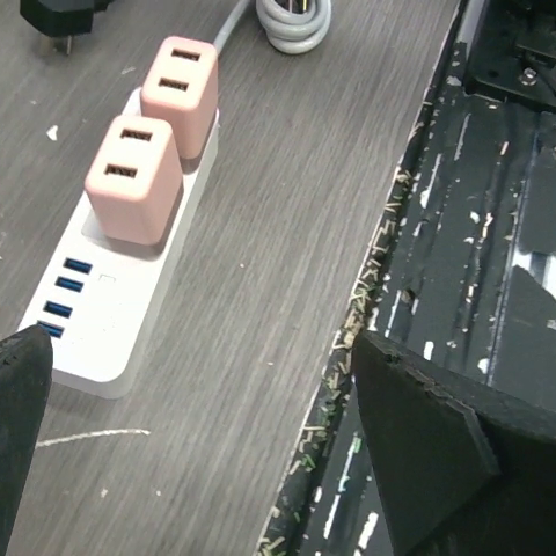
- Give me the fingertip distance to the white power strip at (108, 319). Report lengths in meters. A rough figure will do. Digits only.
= 0.07
